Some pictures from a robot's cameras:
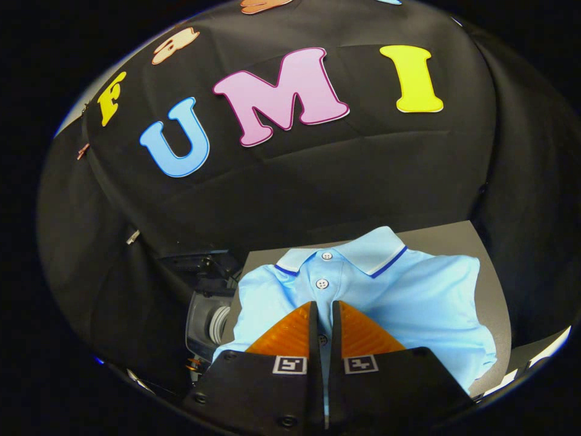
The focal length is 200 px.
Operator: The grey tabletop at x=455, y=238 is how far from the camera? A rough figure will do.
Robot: about 209 mm
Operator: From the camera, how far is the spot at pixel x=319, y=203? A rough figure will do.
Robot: about 733 mm
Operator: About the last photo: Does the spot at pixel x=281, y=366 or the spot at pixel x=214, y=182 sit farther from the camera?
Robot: the spot at pixel x=214, y=182
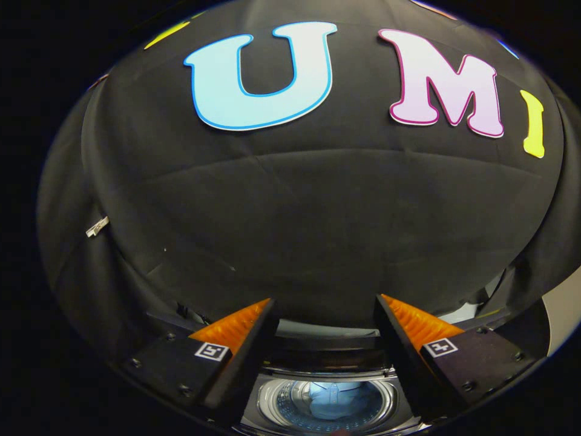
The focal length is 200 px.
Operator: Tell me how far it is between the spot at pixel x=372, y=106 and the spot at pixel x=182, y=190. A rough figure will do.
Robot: about 487 mm
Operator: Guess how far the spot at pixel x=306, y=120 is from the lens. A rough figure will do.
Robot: about 343 mm
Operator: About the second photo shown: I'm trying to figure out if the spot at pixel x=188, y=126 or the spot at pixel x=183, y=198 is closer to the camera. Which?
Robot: the spot at pixel x=188, y=126
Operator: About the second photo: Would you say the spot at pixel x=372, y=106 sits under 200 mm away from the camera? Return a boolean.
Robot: false
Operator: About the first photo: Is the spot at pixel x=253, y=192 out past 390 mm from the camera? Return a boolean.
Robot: true
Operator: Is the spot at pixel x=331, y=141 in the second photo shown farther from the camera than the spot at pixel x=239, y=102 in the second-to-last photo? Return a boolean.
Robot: false
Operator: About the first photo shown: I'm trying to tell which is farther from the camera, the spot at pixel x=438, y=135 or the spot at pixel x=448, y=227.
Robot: the spot at pixel x=438, y=135
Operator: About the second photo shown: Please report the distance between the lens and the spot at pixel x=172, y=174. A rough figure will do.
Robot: about 430 mm
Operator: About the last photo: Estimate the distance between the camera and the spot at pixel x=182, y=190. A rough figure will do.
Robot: about 455 mm
